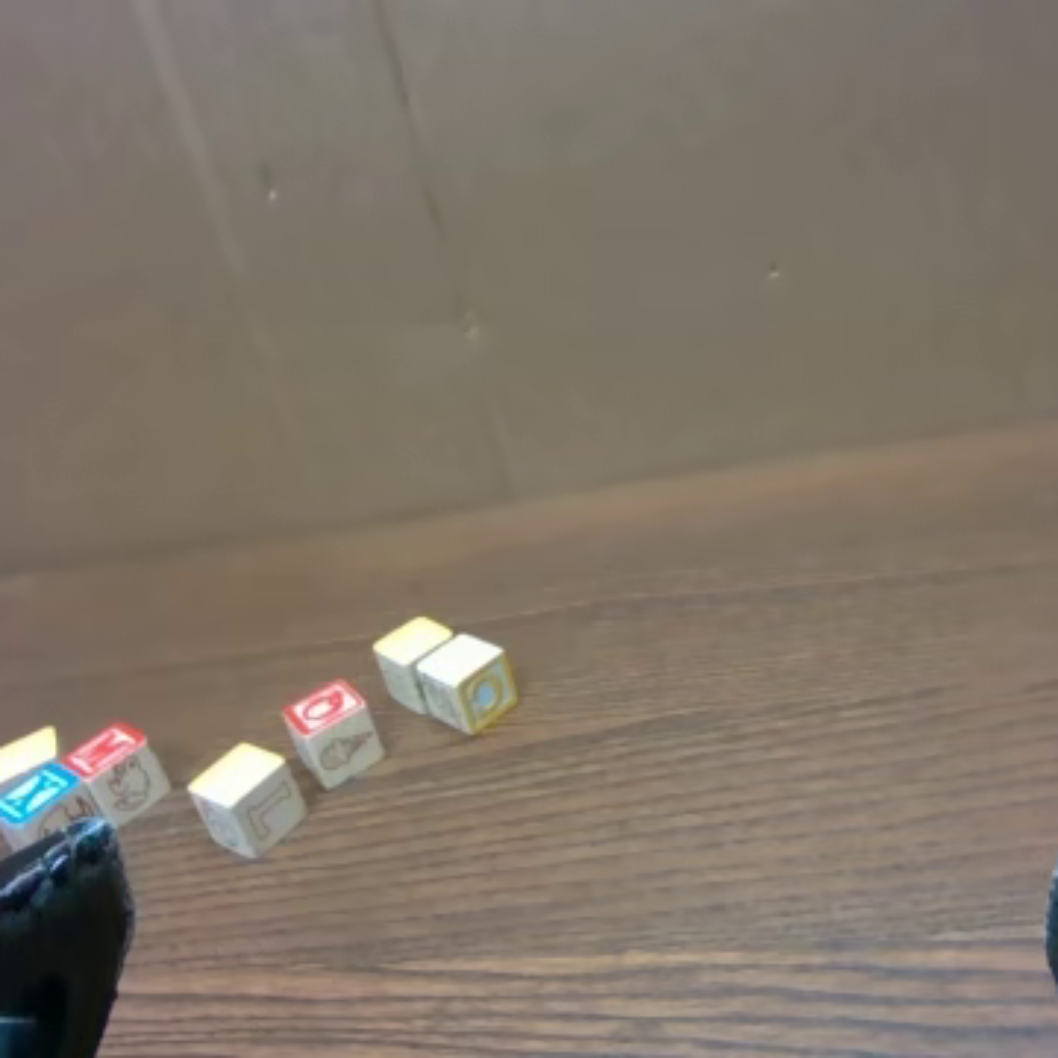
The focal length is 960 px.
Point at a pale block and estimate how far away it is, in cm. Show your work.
Pixel: (248, 794)
Opposite edges: (209, 832), (289, 768)
Apparent span = sqrt((289 - 209)^2 + (832 - 768)^2) = 102 px
Real span ≈ 4.1 cm
Distance from the camera = focal length * real span / apparent span = 960 * 4.1 / 102 = 38.6 cm
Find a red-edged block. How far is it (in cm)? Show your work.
Pixel: (116, 765)
Opposite edges: (94, 737), (148, 807)
Apparent span = sqrt((148 - 94)^2 + (807 - 737)^2) = 88 px
Real span ≈ 4.0 cm
Distance from the camera = focal length * real span / apparent span = 960 * 4.0 / 88 = 43.6 cm
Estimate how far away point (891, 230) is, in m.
0.552
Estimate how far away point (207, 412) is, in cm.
66.3
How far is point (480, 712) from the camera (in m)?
0.428
